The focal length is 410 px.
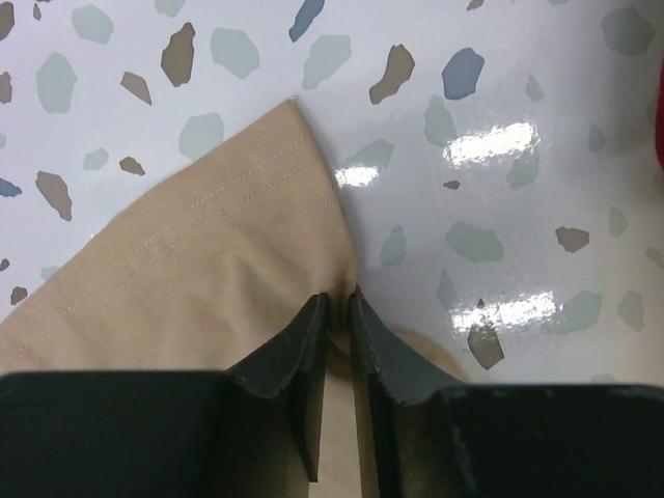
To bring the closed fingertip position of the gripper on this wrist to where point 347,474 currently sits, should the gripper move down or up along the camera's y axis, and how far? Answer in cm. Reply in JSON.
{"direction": "down", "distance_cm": 7.3}

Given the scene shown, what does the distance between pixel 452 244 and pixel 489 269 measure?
0.016 meters

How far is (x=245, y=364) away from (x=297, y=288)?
0.068 meters

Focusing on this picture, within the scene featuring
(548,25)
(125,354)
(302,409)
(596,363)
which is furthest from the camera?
(125,354)

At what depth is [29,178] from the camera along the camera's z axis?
0.515 ft

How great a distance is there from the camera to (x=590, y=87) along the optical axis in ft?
0.411

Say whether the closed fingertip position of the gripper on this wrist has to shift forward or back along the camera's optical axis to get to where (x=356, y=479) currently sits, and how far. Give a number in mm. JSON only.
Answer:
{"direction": "forward", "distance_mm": 19}

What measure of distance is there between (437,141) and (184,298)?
11.0 centimetres

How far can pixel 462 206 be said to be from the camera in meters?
0.139

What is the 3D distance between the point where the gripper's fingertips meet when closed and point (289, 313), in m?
0.018

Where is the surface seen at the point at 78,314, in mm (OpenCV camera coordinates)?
(-109, 25, 168)

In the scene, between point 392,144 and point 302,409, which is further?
point 392,144

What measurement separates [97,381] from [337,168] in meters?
0.117

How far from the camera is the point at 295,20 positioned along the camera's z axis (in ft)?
0.431

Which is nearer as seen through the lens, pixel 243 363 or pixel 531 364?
pixel 243 363

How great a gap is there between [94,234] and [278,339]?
0.345ft

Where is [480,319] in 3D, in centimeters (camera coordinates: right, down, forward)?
(5.1, 2.3, 14.7)

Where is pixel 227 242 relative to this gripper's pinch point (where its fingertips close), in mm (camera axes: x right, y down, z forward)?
(-40, -23, 0)

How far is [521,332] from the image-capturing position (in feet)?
0.481

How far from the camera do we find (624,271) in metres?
0.137

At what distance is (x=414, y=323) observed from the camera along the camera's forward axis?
0.496 ft

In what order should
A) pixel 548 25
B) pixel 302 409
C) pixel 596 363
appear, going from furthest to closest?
pixel 596 363
pixel 548 25
pixel 302 409

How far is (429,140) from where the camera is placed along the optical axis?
0.444 ft

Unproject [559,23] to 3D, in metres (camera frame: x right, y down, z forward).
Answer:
(0.067, -0.071, 0.122)

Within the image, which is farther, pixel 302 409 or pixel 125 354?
pixel 125 354

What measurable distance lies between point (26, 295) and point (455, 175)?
0.180 m

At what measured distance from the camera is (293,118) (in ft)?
0.453
